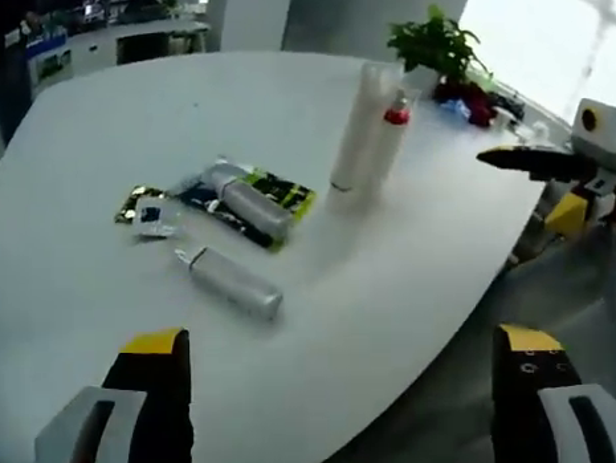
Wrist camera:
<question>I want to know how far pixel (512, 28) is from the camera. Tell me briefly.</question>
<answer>Close to 1.315 meters.</answer>
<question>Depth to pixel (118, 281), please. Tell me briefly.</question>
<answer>The depth is 0.224 meters.</answer>
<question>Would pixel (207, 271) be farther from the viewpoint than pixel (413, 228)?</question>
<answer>No.</answer>
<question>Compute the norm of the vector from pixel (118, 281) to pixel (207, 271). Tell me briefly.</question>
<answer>Best guess: 0.100 meters.</answer>
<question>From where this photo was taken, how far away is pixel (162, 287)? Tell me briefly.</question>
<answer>Looks like 0.234 meters.</answer>
